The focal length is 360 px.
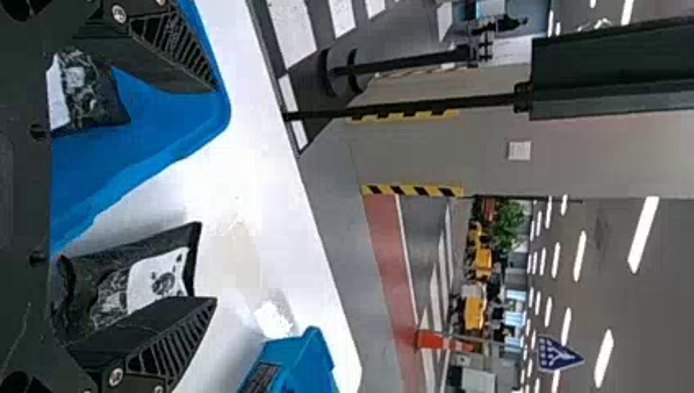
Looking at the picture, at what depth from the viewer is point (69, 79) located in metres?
0.241

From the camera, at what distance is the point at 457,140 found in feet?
7.803

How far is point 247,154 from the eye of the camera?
0.473m

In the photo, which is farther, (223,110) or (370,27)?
(370,27)

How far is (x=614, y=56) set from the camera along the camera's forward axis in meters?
1.278

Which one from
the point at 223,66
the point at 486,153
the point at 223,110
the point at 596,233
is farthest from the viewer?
the point at 596,233

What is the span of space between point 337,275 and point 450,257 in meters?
6.119

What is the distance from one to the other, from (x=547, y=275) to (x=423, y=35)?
8.012 m

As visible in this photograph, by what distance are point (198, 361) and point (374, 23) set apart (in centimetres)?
327.4

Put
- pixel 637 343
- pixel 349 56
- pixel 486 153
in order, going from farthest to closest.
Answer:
pixel 637 343, pixel 349 56, pixel 486 153

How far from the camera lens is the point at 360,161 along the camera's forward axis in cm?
273.6

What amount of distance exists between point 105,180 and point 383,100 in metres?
2.426

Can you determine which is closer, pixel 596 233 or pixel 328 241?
pixel 328 241

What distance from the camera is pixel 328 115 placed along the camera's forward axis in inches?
68.59

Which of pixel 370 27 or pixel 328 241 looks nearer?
pixel 328 241

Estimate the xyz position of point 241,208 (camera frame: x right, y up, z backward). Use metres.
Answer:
(-0.139, -0.018, -0.464)

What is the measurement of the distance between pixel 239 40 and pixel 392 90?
2.370m

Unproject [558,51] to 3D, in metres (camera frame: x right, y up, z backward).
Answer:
(0.813, 0.553, -1.349)

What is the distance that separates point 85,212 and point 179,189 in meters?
0.148

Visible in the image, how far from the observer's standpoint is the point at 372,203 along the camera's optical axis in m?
3.324

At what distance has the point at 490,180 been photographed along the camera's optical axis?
2464 mm

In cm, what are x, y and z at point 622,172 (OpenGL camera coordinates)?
(167.2, 13.7, -213.1)

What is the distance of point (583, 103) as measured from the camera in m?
1.404
